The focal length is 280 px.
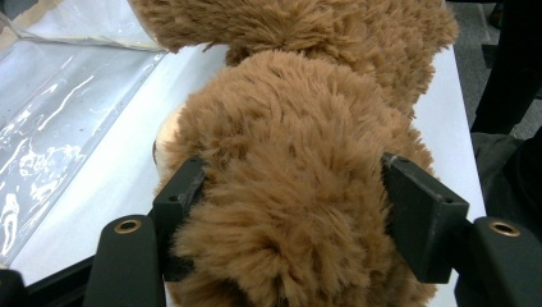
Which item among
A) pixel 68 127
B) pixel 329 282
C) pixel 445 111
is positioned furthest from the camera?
pixel 68 127

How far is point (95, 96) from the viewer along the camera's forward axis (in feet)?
0.899

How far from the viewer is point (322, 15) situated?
129 millimetres

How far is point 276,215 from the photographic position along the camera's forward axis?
7.1 cm

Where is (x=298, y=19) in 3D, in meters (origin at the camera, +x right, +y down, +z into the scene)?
(0.013, -0.064, 0.131)

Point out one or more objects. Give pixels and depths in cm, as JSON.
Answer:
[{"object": "toy", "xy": [301, 127], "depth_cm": 8.8}]

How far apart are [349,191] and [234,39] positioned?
10.9 centimetres

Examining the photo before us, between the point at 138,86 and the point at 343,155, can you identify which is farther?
the point at 138,86

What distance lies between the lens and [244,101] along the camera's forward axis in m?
0.094

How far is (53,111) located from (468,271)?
333 mm

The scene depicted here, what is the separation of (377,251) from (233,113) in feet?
0.198

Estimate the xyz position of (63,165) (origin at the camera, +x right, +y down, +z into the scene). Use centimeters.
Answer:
(-17.3, 1.0, 22.9)

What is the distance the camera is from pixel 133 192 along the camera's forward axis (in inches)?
8.29

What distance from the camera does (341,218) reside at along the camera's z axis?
7.4 cm

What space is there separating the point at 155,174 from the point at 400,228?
18.8 centimetres

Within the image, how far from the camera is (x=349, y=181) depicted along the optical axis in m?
0.082

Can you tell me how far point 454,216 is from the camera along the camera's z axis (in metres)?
0.067

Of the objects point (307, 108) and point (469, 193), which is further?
point (469, 193)
